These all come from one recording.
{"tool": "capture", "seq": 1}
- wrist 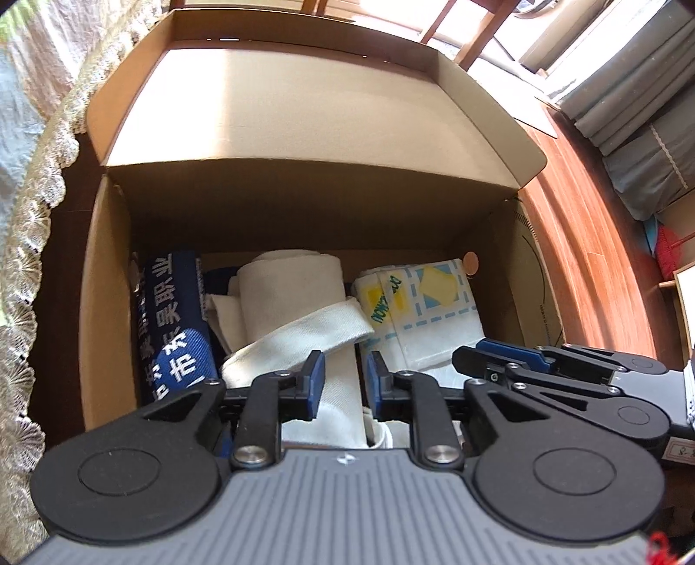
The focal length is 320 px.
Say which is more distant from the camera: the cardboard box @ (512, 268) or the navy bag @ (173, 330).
cardboard box
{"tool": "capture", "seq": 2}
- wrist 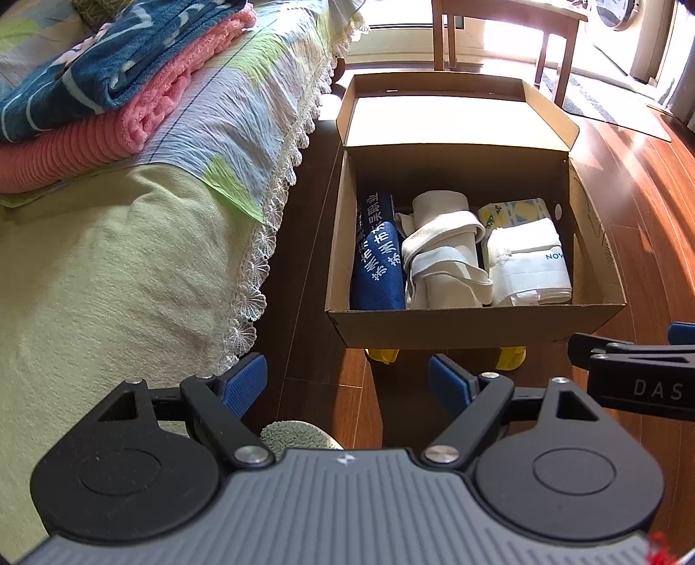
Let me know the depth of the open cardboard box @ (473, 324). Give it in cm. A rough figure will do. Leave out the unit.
30
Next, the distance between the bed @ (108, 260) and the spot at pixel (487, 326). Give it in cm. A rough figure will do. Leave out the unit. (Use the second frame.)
37
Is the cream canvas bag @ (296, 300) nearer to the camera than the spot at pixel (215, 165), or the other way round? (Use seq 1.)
spot at pixel (215, 165)
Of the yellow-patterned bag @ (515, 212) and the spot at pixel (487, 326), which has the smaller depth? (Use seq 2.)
spot at pixel (487, 326)
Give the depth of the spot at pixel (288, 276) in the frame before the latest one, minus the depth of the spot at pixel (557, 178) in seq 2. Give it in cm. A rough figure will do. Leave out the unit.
-17
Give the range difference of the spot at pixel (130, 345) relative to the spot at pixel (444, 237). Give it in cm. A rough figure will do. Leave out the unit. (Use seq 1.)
-14
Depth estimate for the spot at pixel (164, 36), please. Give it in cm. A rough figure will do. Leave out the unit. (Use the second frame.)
25
